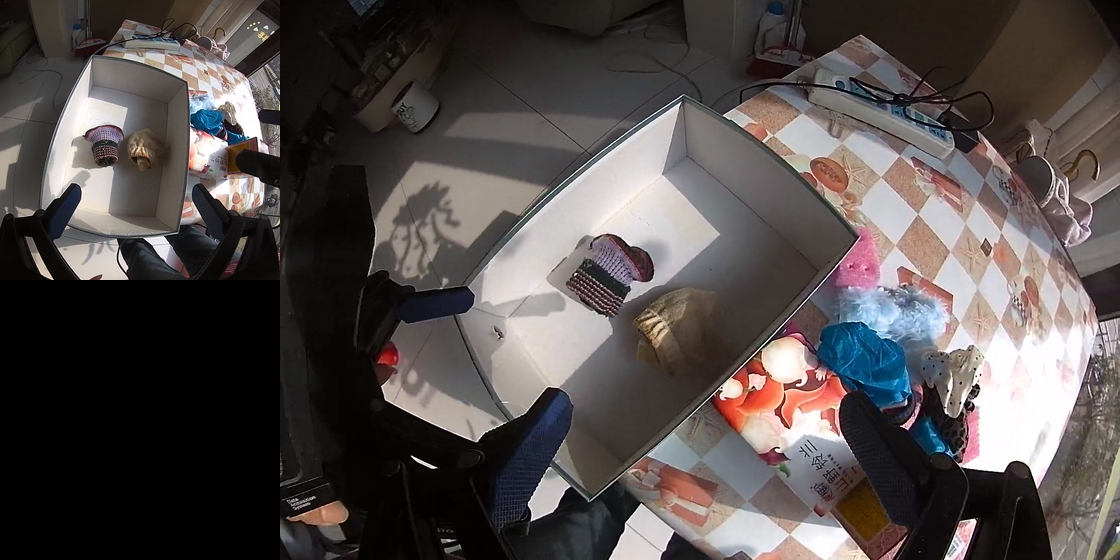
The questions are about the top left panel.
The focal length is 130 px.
Taking 43 centimeters as the threshold, is the white box at (186,134) beyond it from the camera? Answer yes or no.

No.

Taking 60 centimeters as the threshold, is the spot at pixel (88,100) beyond it from the camera? Answer yes or no.

No.

Taking 61 centimeters as the threshold, is the spot at pixel (201,80) beyond it from the camera? Answer yes or no.

No.

Taking 18 centimeters as the threshold, is the spot at pixel (228,127) beyond it from the camera? Answer yes or no.

Yes.

Taking 14 centimeters as the threshold, is the spot at pixel (82,159) beyond it from the camera? Answer yes or no.

Yes.

Taking 60 centimeters as the threshold, is the spot at pixel (161,165) beyond it from the camera? Answer yes or no.

No.

